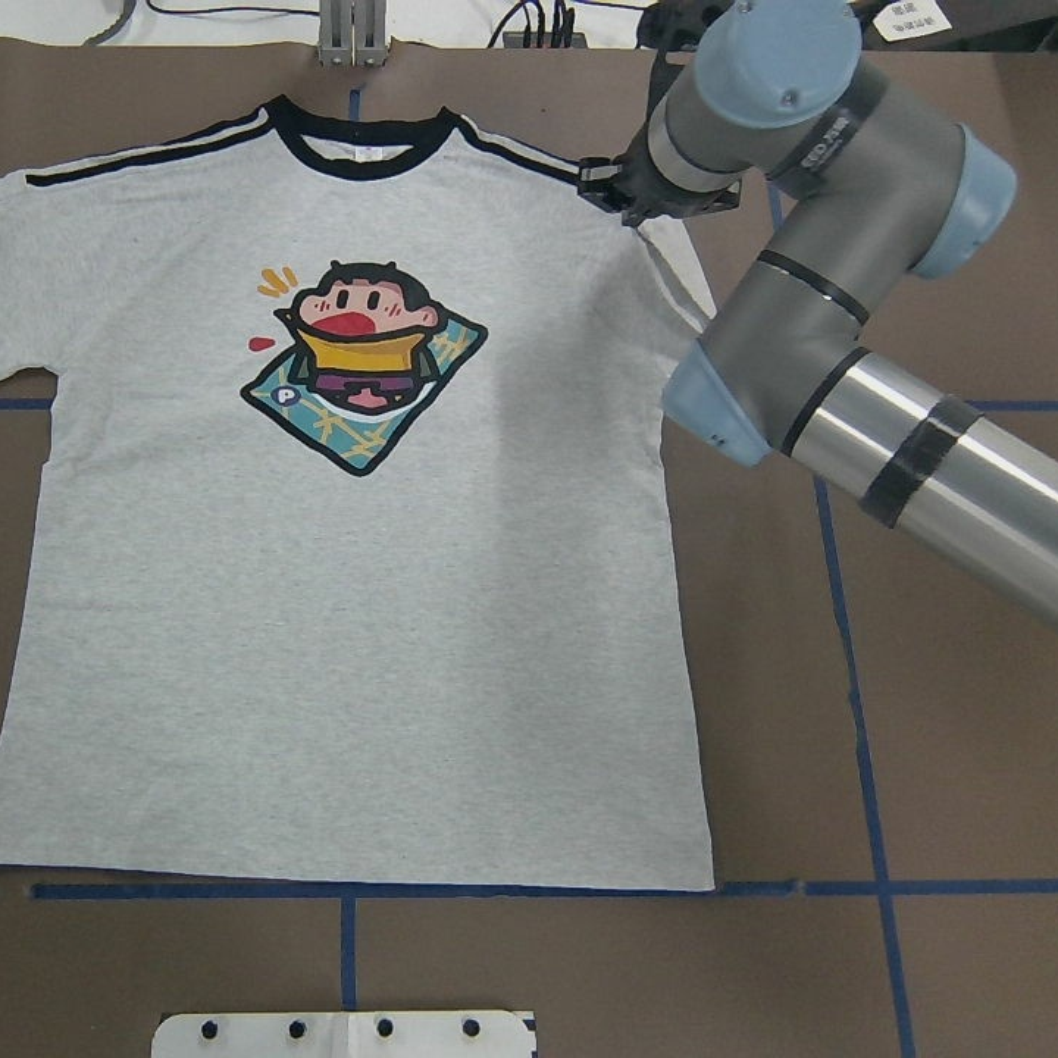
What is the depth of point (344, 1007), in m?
0.714
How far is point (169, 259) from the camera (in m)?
0.942
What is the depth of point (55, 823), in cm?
76.6
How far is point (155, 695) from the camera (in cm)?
80.4
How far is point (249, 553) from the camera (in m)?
0.851
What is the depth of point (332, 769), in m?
0.785
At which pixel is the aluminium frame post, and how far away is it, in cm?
(351, 33), 99.2 cm
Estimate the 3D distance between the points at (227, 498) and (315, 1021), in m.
0.406
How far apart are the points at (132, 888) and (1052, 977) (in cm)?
67.1
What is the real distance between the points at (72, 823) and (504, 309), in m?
0.564
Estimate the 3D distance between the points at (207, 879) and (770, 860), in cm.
41.9
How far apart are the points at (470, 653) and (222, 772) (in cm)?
21.4
